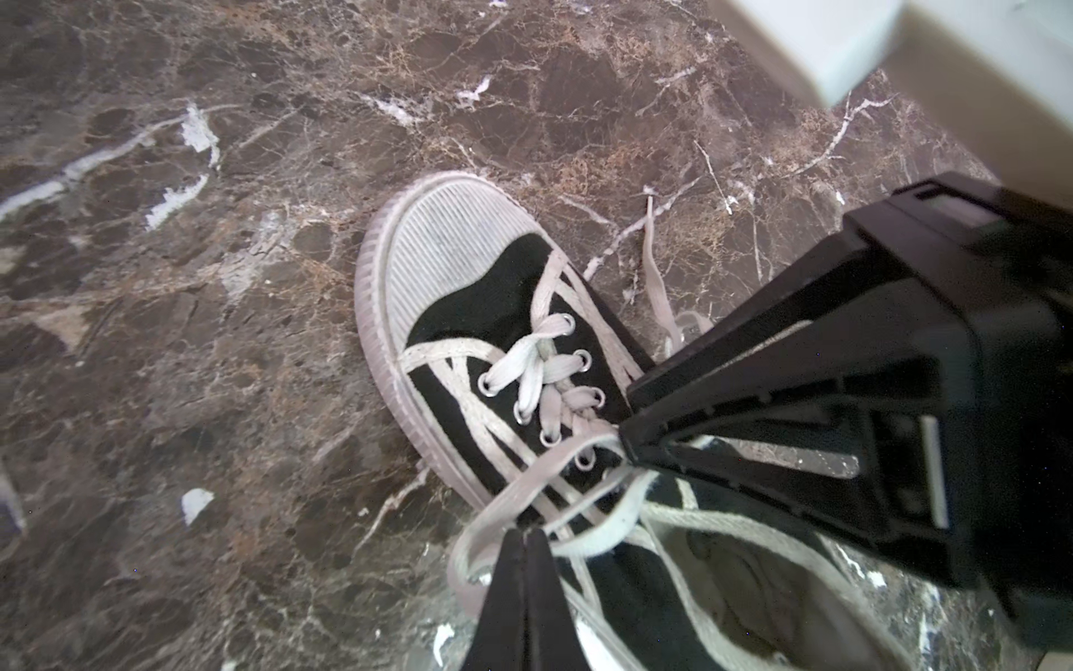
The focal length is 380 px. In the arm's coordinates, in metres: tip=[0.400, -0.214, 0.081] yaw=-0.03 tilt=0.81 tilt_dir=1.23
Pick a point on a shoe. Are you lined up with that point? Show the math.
Shoe: at (504, 359)
Going straight down, the gripper lands at: (490, 532)
Offset right in the image ≈ 0.005 m
Offset up in the image ≈ 0.054 m
Image right, in the arm's axes = (cos(yaw), sin(yaw)) = (cos(-0.03), sin(-0.03)) = (1.000, -0.030)
Image up, in the arm's axes = (-sin(yaw), cos(yaw)) = (0.030, 1.000)
Move = offset right · image right + offset up · image up = 0.005 · (1.000, -0.030) + 0.054 · (0.030, 1.000) = (0.007, 0.054) m
New position = tip + move = (0.400, -0.214) + (0.007, 0.054) = (0.407, -0.160) m
Length of the move = √(0.007² + 0.054²) = 0.054 m
Lined up (within 0.02 m)? 0.054 ≥ 0.02, so no
